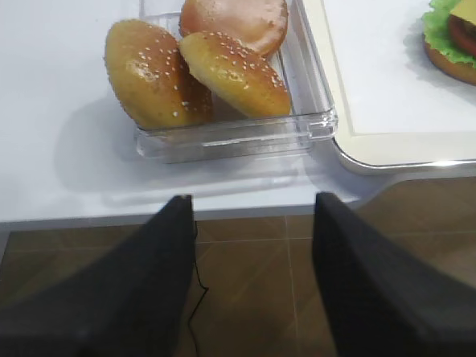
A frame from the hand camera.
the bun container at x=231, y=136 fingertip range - 13.4cm
